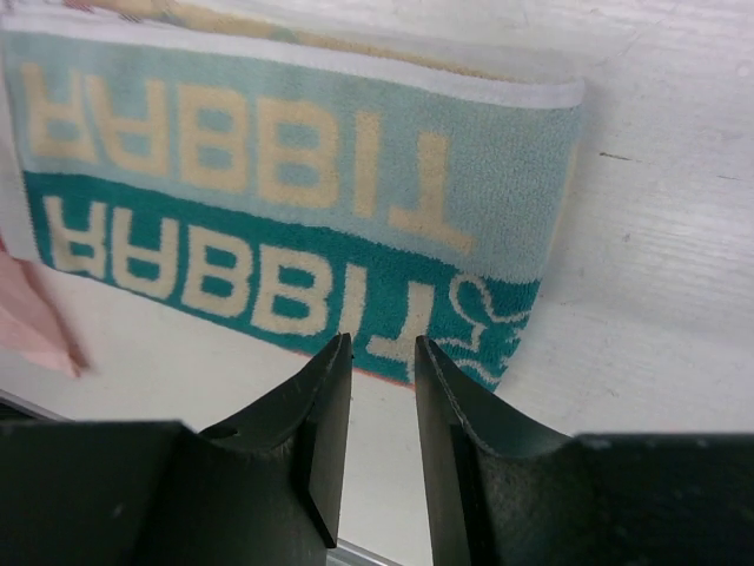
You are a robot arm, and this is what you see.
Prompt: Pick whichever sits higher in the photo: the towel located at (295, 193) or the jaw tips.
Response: The towel located at (295, 193).

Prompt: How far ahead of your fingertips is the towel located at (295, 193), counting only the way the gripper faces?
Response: 7.1 centimeters.

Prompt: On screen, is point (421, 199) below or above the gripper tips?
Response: Above.

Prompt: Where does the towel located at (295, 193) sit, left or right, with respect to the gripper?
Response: Left.

